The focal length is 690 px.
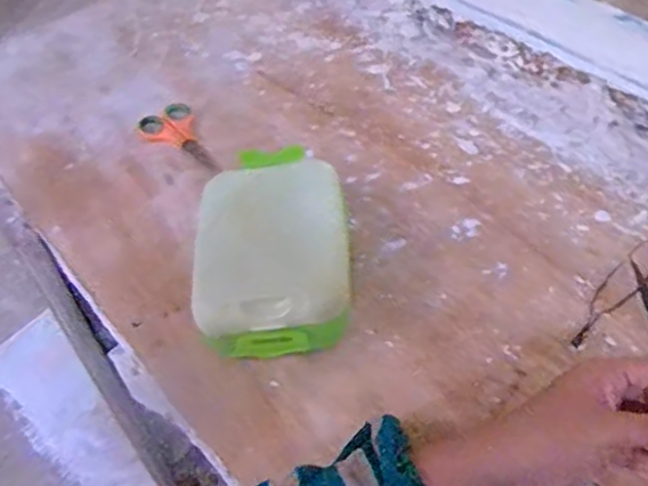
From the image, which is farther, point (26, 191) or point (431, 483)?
point (26, 191)

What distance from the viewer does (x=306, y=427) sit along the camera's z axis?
479mm

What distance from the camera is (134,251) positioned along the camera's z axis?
1.993 feet

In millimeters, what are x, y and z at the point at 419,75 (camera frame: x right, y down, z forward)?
(102, -180, 746)

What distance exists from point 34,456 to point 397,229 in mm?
1137

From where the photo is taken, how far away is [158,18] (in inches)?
33.32

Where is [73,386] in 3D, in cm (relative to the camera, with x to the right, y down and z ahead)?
(-53.9, 30.8, 149.4)

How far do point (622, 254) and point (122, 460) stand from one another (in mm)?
1117

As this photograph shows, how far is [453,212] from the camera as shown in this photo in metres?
0.608

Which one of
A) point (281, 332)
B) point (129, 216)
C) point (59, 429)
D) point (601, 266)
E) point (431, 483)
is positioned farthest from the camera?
point (59, 429)

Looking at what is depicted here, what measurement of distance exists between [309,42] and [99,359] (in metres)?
0.458

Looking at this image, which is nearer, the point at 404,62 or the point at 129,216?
the point at 129,216

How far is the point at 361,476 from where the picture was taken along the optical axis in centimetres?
39.9

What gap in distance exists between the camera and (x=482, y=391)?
49.0 centimetres

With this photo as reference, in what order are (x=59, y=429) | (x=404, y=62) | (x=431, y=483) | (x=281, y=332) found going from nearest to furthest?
1. (x=431, y=483)
2. (x=281, y=332)
3. (x=404, y=62)
4. (x=59, y=429)

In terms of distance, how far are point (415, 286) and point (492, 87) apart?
0.279 metres

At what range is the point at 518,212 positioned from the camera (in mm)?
602

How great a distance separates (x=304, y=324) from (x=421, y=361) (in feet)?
0.309

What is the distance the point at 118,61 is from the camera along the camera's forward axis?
796 mm

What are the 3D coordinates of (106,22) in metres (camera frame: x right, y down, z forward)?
(-0.265, -0.269, 0.847)

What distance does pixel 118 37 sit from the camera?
823mm

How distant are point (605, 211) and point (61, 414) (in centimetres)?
123.8

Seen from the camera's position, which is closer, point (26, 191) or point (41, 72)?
point (26, 191)
